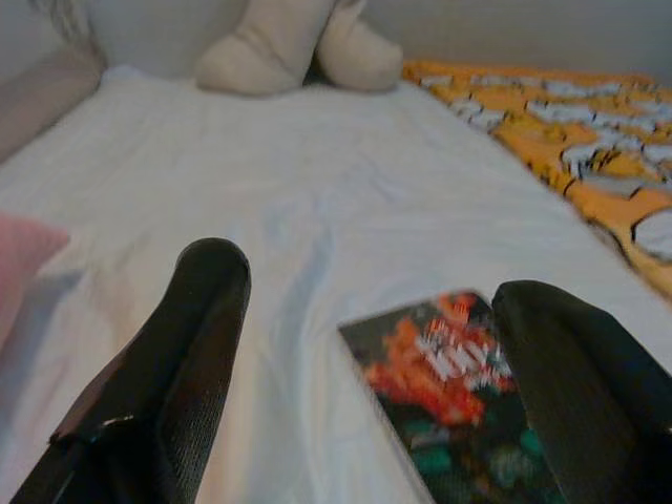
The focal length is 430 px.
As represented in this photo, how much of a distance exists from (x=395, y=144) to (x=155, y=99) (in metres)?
0.493

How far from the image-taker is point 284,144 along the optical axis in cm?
69.1

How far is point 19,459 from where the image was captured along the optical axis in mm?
254

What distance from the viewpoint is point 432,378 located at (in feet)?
1.025

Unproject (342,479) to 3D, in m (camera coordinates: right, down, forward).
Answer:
(0.002, 0.134, 0.253)

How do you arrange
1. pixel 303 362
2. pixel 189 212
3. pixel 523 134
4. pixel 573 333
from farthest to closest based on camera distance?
pixel 523 134 → pixel 189 212 → pixel 303 362 → pixel 573 333

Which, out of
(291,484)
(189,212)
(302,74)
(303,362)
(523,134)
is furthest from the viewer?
(302,74)

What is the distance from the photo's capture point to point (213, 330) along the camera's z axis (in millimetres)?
75

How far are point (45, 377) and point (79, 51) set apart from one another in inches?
33.34

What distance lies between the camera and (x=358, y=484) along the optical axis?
0.250 meters

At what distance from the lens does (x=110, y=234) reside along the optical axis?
45.7cm

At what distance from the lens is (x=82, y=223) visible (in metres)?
0.474

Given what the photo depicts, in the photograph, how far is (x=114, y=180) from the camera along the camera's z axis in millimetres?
565

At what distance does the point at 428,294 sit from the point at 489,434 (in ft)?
0.470

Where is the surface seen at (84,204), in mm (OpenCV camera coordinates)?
(-304, -59, 510)

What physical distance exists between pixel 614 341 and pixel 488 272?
37.6 centimetres

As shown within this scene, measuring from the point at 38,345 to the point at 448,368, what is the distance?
12.21 inches

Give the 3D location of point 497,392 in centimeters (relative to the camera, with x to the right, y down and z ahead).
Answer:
(11.2, 9.8, 30.1)

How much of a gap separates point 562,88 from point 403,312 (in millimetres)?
951

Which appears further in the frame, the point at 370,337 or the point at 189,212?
the point at 189,212

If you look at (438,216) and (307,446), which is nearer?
(307,446)

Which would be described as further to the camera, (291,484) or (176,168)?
(176,168)

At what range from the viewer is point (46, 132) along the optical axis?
0.696 metres
